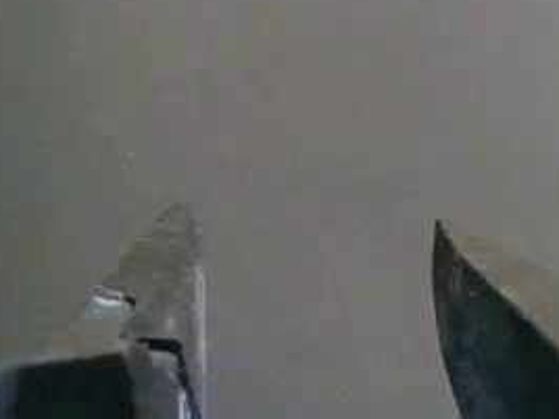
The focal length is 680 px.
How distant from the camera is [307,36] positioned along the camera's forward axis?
0.317 m

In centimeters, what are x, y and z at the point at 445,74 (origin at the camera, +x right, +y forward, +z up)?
(7.9, 31.7, 6.5)

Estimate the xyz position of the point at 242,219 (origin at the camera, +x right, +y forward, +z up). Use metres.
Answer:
(-0.015, 0.277, -0.004)

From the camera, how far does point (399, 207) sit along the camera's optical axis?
28.7 centimetres

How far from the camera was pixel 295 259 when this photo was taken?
10.73 inches

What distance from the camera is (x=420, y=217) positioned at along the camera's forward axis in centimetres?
28.6

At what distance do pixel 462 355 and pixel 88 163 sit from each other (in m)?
0.216

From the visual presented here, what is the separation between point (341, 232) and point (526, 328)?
205 mm

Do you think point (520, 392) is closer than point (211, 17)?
Yes

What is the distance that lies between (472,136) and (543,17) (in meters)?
0.089

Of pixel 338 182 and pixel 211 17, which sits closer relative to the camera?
pixel 338 182

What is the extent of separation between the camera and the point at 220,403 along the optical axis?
24.8 centimetres

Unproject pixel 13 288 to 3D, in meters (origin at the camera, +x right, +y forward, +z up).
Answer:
(-0.099, 0.256, -0.029)

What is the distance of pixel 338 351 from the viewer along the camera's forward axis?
10.25 inches

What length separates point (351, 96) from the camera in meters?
0.306

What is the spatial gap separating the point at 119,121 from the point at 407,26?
5.79 inches

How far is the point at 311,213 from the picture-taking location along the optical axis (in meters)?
0.281

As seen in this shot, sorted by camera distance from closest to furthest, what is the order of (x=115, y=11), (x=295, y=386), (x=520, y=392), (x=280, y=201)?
1. (x=520, y=392)
2. (x=295, y=386)
3. (x=280, y=201)
4. (x=115, y=11)

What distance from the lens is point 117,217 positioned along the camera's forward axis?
271 mm

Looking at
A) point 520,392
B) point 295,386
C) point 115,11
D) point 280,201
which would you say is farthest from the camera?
point 115,11

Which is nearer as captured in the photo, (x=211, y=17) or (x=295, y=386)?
(x=295, y=386)

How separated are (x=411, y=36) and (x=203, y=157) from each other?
12.2 centimetres

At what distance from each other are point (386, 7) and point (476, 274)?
0.883ft
